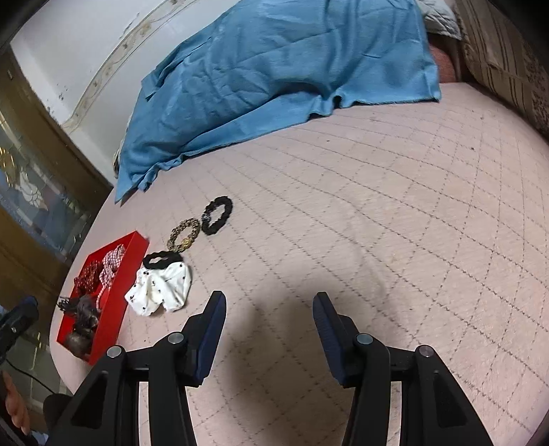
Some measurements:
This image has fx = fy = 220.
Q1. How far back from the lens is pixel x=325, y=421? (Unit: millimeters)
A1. 93 mm

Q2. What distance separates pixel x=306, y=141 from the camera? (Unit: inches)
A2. 12.8 in

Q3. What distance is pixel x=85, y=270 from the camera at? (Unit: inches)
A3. 13.0 in

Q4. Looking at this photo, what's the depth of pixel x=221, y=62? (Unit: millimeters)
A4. 373 mm

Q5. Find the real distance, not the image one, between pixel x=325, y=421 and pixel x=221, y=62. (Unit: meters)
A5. 0.580 m

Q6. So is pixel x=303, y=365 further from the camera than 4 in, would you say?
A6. Yes

